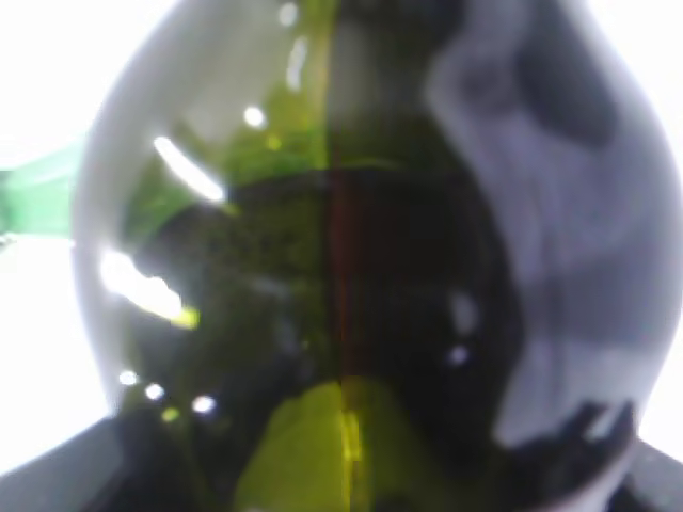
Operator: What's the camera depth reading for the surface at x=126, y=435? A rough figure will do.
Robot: 79 millimeters
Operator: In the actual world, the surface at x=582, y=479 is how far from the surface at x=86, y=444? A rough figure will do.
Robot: 71 millimeters
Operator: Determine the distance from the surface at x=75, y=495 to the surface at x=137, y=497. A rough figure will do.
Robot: 9 millimeters
